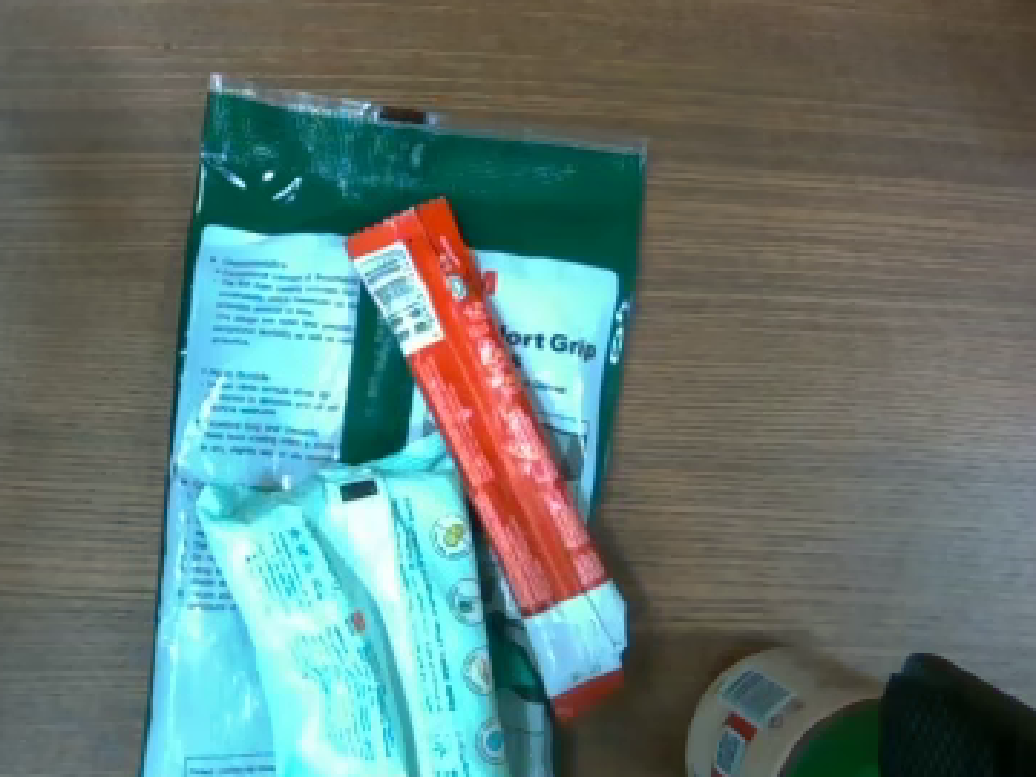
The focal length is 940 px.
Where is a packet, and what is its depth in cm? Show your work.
Position in the image: (341, 551)
Edge pixels: (264, 687), (483, 639)
Size in the image = sqrt((483 - 264)^2 + (687 - 639)^2) = 224 px
Physical size ≈ 6.1 cm
Depth = focal length * physical size / size in the image = 940 * 6.1 / 224 = 25.6 cm
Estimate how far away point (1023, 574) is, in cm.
31.1
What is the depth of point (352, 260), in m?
0.276
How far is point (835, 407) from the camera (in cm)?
30.9
